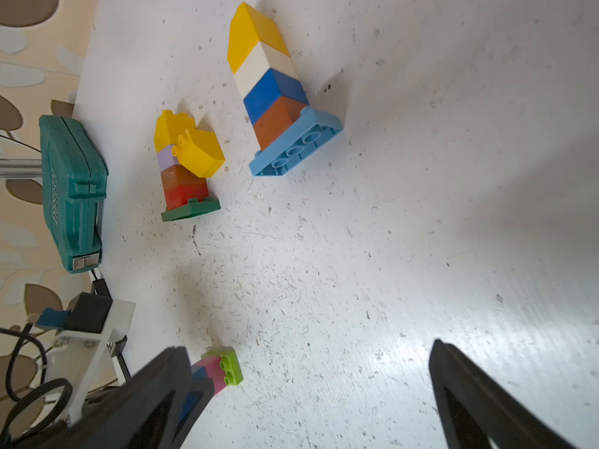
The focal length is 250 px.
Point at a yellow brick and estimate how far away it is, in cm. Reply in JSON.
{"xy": [252, 28], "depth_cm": 16.5}
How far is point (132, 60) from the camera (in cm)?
34.4
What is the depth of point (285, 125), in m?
0.16
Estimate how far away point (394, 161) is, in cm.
15.4
